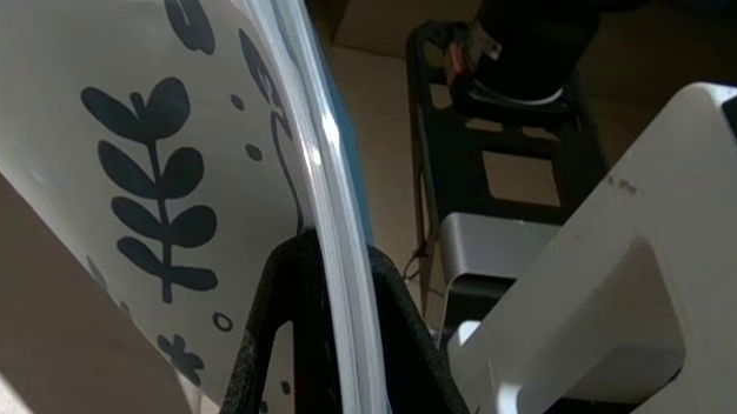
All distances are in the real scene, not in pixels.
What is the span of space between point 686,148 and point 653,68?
1551mm

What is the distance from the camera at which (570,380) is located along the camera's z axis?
0.413 m

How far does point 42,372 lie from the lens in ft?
0.761

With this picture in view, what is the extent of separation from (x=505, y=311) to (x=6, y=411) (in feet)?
0.918

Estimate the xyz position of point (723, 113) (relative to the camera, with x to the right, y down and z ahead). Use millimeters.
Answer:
(122, -32, 291)

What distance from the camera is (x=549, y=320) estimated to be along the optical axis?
385 mm

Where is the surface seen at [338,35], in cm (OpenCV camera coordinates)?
(-6.9, -35.0, 162.8)

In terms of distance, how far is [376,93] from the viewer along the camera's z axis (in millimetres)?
1608

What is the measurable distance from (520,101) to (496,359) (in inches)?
10.20

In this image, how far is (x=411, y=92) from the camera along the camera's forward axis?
646mm

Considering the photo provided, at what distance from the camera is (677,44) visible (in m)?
1.706

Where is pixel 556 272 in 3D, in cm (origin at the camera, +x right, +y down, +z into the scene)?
(8.9, 3.2, 38.4)

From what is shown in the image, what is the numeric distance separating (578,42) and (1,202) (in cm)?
44.3

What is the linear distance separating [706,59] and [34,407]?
5.790 ft

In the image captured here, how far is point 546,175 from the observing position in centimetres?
61.1

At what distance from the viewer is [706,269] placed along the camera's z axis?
28.4 cm

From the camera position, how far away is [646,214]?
322mm

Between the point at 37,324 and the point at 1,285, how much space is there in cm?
1.9
